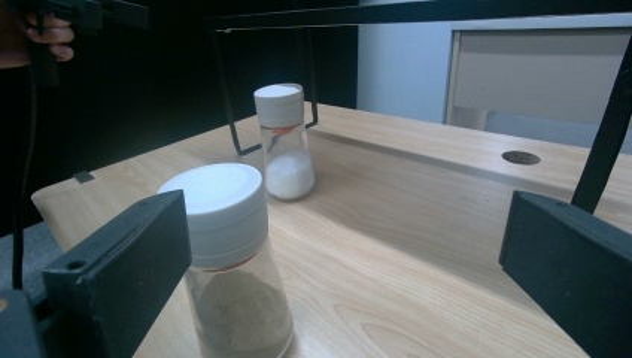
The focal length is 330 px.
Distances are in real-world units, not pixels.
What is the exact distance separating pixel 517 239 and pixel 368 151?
1.905ft

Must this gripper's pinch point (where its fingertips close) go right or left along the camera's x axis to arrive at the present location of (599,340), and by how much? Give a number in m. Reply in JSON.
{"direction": "right", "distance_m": 0.049}

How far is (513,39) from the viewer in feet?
4.733

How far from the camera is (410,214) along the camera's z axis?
17.05 inches

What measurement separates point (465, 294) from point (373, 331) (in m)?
0.098

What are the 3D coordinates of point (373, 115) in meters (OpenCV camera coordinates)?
(0.161, -0.177, 0.909)

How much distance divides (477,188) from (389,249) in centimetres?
20.7

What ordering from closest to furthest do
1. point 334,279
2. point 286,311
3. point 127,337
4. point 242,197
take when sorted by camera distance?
1. point 127,337
2. point 242,197
3. point 286,311
4. point 334,279

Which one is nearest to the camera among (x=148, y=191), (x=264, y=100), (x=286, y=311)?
(x=286, y=311)

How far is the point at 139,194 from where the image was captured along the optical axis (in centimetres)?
54.8

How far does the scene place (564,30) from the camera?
1318mm

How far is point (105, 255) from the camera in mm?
59

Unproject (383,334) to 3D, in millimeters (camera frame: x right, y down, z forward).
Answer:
(56, 129, 267)

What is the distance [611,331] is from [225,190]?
18.9 centimetres

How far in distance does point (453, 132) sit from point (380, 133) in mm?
163

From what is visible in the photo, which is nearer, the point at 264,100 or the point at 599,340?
the point at 599,340

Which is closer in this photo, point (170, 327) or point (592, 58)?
point (170, 327)

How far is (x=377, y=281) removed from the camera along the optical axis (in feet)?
1.058

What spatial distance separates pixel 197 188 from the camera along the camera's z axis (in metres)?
0.212

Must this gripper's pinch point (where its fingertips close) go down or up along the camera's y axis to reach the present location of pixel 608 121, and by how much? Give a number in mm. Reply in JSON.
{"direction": "up", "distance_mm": 55}

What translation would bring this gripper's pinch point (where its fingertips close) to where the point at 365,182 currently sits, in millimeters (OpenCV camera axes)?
(72, 0, 414)

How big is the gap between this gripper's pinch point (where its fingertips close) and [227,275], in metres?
0.132

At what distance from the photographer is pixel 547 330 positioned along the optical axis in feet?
0.848

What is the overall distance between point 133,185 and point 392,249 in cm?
47.2

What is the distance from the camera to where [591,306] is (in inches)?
2.61

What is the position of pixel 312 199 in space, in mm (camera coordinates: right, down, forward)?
(-5, 31, 490)

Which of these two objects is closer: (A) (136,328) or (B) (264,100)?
(A) (136,328)
